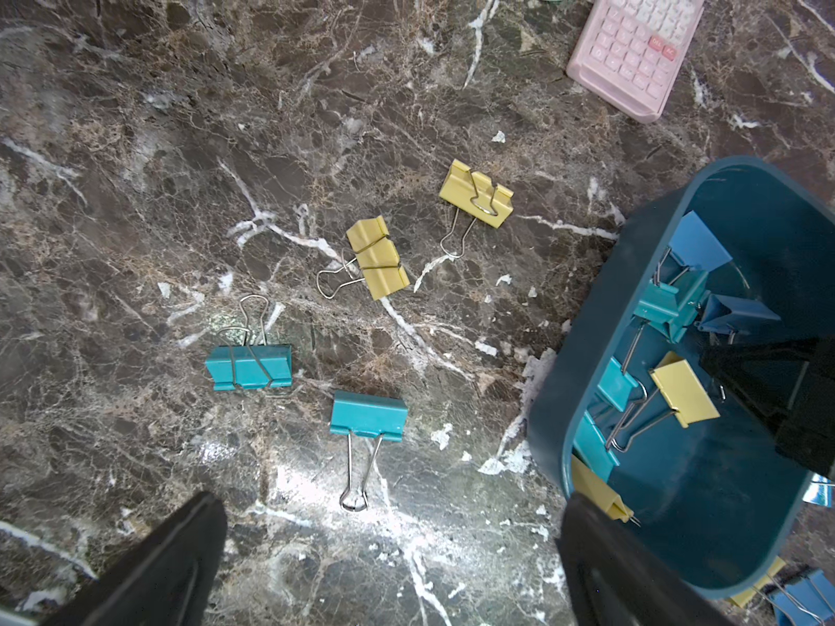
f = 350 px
Prompt: Keeping the teal clip seen at x=367, y=416 where it is, which way must the dark teal storage box seen at x=705, y=481 be moved to reach it, right or left?
Response: Left

Prompt: Horizontally in the image, is the yellow clip seen at x=674, y=376 on the left or the right of the teal clip seen at x=367, y=416?
Response: Right

Prompt: To get to the yellow clip seen at x=674, y=376, what vertical direction in the photo does the dark teal storage box seen at x=705, y=481 need to move in?
Response: Up

